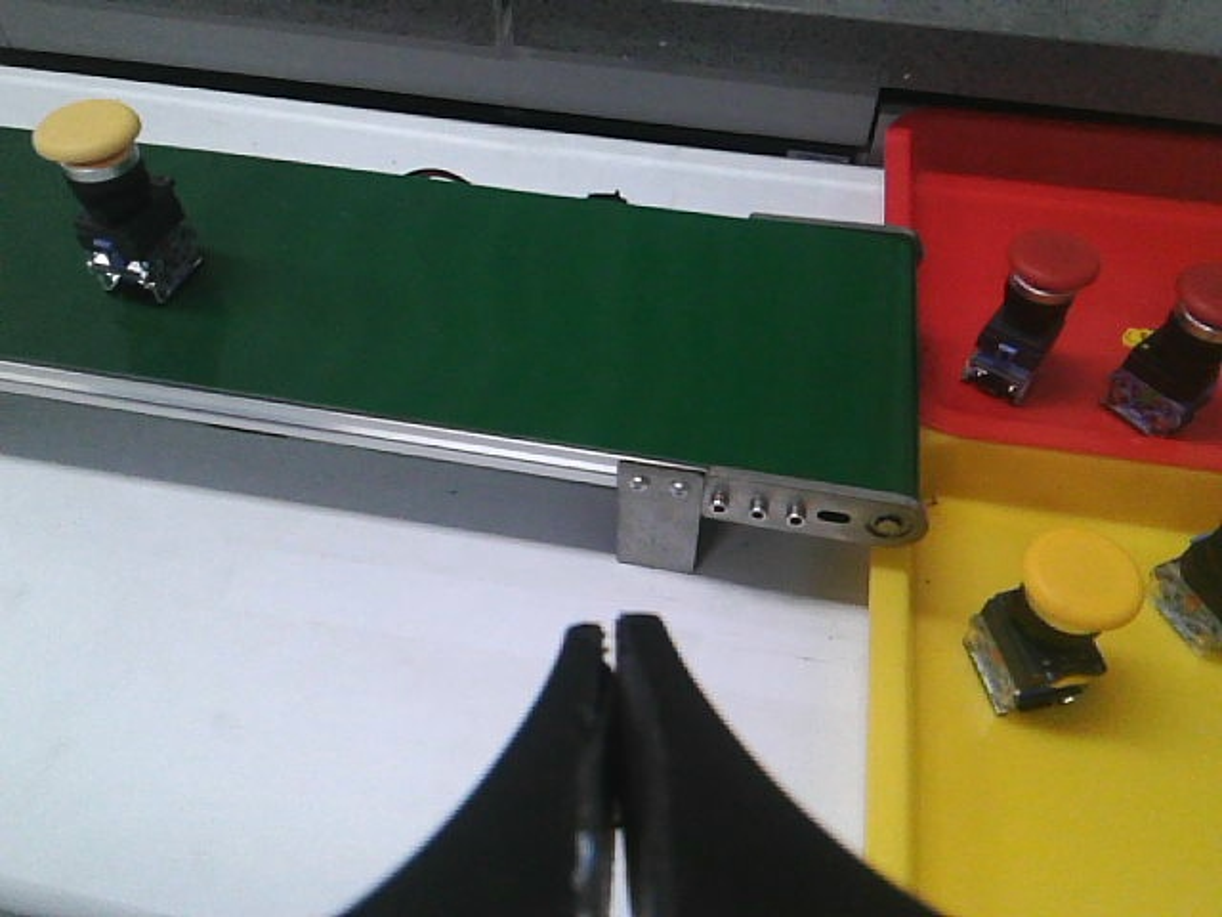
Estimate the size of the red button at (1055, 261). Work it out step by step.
Physical size ~ 3.6 cm
Endpoints: (1011, 261), (1098, 261)
Size in pixels = 1098 - 1011 = 87 px
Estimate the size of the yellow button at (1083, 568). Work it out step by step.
Physical size ~ 3.6 cm
Endpoints: (1083, 530), (1083, 633)
Size in pixels = 633 - 530 = 103 px
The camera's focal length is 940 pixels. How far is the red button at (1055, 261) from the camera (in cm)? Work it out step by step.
Distance = focal length * physical size / size in pixels = 940 * 3.6 / 87 = 38.9 cm
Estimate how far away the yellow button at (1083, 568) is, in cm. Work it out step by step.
Distance = focal length * physical size / size in pixels = 940 * 3.6 / 103 = 32.9 cm
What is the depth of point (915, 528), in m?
0.341
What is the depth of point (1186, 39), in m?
0.488
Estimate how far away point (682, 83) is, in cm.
56.9
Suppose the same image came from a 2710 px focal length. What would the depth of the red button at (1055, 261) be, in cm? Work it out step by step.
Distance = focal length * physical size / size in pixels = 2710 * 3.6 / 87 = 112.1 cm
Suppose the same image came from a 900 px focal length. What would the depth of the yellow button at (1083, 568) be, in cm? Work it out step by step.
Distance = focal length * physical size / size in pixels = 900 * 3.6 / 103 = 31.5 cm
